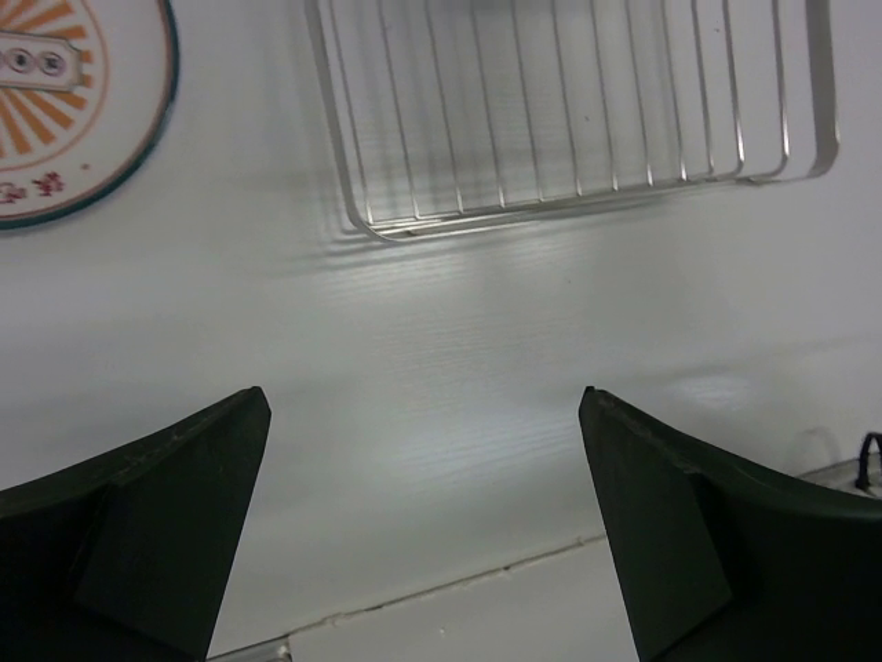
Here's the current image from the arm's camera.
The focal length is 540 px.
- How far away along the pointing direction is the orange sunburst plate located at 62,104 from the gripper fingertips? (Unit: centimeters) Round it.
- Still 21 cm.
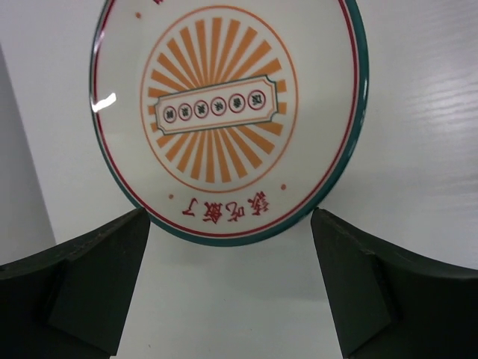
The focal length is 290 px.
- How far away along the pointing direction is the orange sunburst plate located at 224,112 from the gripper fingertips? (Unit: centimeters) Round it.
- Still 8 cm.
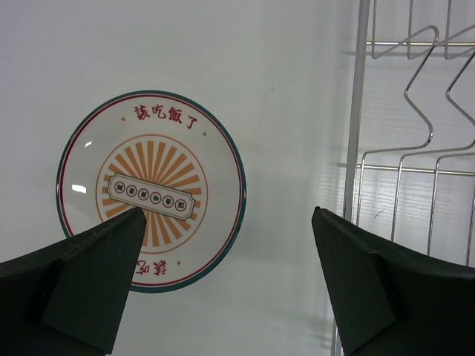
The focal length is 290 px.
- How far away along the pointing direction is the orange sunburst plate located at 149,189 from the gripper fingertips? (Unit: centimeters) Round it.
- Still 10 cm.
